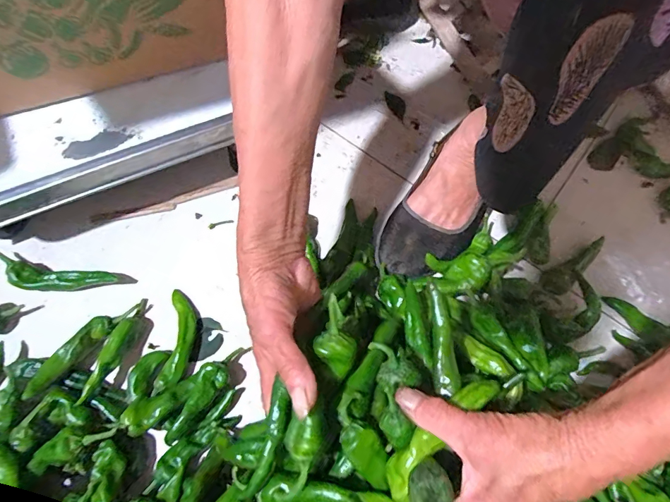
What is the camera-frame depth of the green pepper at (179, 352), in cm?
43.0
